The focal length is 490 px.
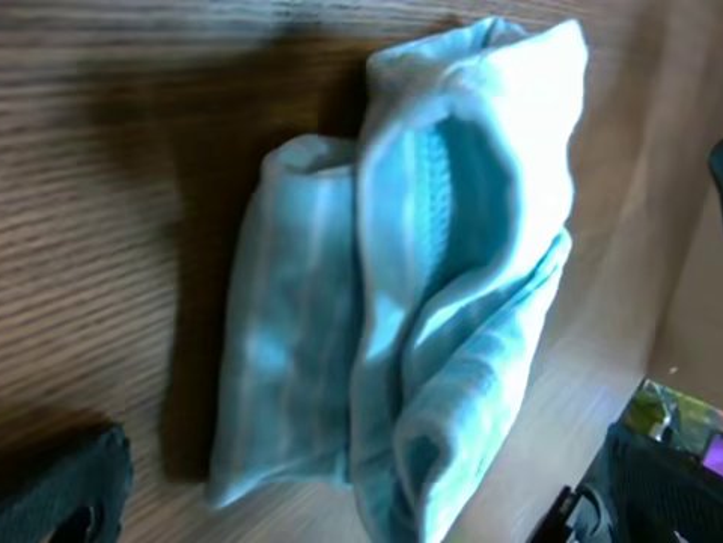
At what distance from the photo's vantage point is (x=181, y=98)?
0.086 meters

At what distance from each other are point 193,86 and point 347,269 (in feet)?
0.143

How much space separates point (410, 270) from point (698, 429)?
89.42 inches

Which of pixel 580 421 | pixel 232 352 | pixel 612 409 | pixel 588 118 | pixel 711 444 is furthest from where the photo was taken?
pixel 711 444

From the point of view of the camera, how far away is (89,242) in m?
0.082

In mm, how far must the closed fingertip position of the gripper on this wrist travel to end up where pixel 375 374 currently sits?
16

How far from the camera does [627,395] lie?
0.670 m

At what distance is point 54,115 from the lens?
0.073m

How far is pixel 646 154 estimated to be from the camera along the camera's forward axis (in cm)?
33.9

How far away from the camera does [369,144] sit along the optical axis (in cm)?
8.8

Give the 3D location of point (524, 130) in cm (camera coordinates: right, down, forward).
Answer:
(3.0, -2.6, 9.0)

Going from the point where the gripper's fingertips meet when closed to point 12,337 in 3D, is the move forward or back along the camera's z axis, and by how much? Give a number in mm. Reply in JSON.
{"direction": "back", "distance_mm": 17}

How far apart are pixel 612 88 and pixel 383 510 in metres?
0.234

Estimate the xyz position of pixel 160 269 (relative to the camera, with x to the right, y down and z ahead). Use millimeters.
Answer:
(-38, 0, 93)

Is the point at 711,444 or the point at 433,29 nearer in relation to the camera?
the point at 433,29

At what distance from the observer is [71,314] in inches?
3.29

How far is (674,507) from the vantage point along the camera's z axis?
0.072m

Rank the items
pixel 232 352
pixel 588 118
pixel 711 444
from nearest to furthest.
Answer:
pixel 232 352 < pixel 588 118 < pixel 711 444

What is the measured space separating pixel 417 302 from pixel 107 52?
0.070 metres

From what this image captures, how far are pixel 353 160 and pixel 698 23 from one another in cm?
36.8

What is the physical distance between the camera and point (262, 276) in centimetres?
9.7

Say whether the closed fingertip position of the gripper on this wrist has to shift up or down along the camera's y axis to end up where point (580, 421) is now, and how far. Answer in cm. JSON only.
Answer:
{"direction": "down", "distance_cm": 10.9}

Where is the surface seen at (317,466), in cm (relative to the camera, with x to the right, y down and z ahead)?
(-1.1, 4.7, 11.8)

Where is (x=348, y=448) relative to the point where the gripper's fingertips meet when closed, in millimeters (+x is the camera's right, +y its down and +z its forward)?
(-3, 8, 21)

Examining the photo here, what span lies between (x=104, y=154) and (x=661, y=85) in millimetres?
349

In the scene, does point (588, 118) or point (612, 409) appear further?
point (612, 409)

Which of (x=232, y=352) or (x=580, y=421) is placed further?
(x=580, y=421)
